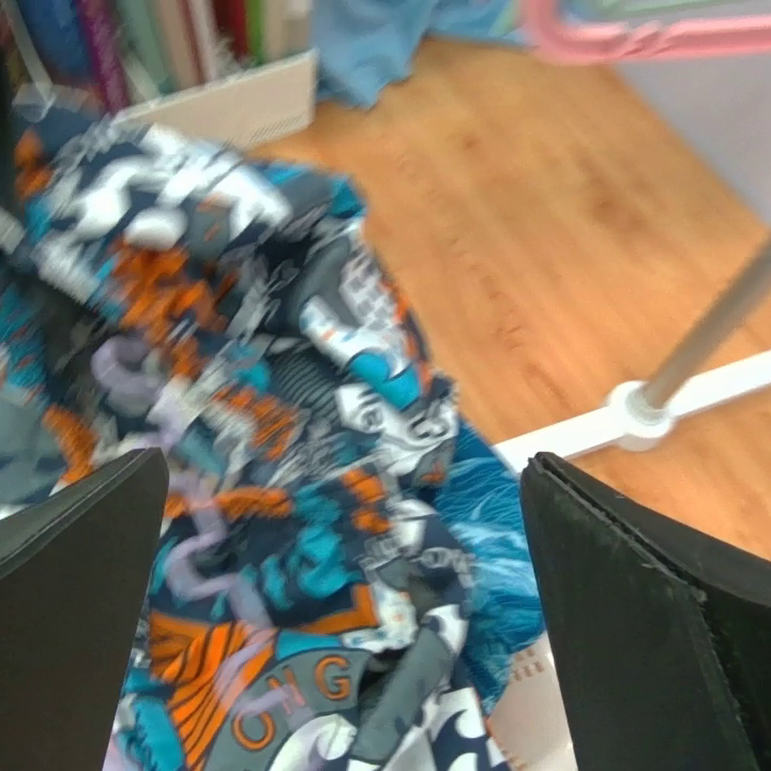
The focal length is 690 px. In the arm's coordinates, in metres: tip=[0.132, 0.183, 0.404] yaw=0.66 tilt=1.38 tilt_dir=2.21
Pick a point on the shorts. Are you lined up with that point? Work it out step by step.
Shorts: at (276, 418)
Where the gripper would land if lowered straight down: (294, 630)
Gap right in the picture ≈ -0.014 m
Gap up in the picture ≈ 0.120 m
Picture right, in the arm's axes = (cos(yaw), sin(yaw)) = (cos(0.66), sin(0.66)) = (0.790, 0.613)
Picture up, in the arm's axes = (-sin(yaw), cos(yaw)) = (-0.613, 0.790)
Move = gap right × picture right + gap up × picture up = -0.014 × (0.790, 0.613) + 0.120 × (-0.613, 0.790) = (-0.085, 0.086) m
Goal = tip + move = (0.132, 0.183) + (-0.085, 0.086) = (0.047, 0.269) m
Distance to move = √((-0.085)² + 0.086²) = 0.121 m
Lined up (within 0.02 m)? 0.121 ≥ 0.02, so no
